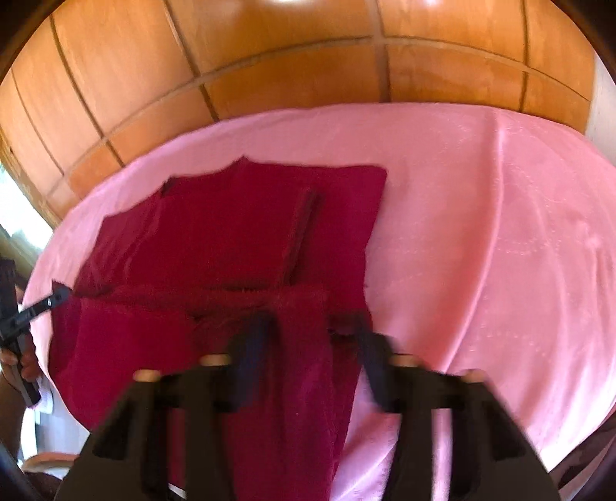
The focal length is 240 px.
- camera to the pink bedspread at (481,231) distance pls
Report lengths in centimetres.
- 18.3 cm.
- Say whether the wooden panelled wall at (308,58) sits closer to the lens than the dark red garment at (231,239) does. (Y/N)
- N.
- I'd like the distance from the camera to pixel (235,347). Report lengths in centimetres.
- 8.5 cm.
